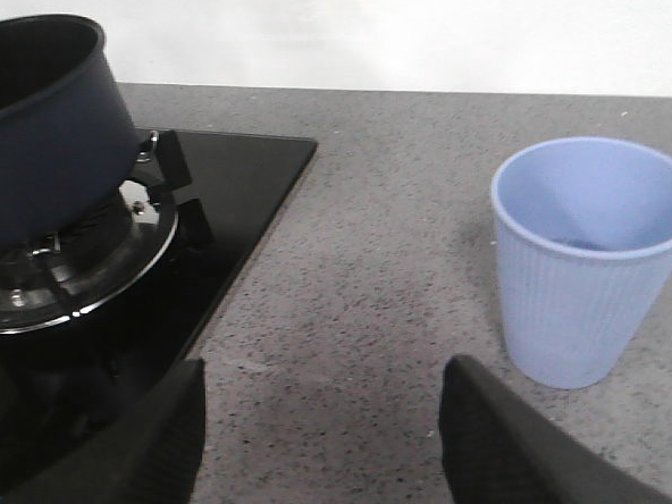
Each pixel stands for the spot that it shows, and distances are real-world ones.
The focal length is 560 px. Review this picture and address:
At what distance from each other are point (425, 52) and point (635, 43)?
0.169 metres

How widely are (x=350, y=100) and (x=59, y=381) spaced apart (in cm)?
35.7

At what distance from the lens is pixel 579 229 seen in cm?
27.8

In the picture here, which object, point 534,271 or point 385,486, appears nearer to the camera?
point 534,271

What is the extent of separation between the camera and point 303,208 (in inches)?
17.05

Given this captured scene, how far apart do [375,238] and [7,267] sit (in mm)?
240

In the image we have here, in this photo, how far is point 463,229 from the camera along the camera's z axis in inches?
15.49

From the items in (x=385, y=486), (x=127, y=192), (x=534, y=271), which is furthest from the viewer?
(x=127, y=192)

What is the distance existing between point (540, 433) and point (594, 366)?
0.696 feet

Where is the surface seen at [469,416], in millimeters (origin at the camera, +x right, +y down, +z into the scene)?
(22, 27, 93)

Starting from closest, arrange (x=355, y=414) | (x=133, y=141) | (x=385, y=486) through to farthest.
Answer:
1. (x=385, y=486)
2. (x=355, y=414)
3. (x=133, y=141)

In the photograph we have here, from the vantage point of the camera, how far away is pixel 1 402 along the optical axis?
32.0 cm

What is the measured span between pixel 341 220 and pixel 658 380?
22.2 centimetres

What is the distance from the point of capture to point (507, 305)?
0.894ft

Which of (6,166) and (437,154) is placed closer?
(6,166)

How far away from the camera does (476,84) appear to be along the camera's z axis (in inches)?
20.52

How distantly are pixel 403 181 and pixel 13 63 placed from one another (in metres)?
0.292

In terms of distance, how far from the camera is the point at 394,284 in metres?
0.363

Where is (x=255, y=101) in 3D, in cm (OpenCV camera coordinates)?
(-8.1, -15.2, 56.4)

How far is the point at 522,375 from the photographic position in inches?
11.82

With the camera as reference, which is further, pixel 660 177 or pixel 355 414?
pixel 355 414

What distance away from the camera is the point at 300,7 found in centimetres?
51.6

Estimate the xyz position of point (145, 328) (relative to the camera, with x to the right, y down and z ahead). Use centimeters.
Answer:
(-12.0, 4.8, 35.0)
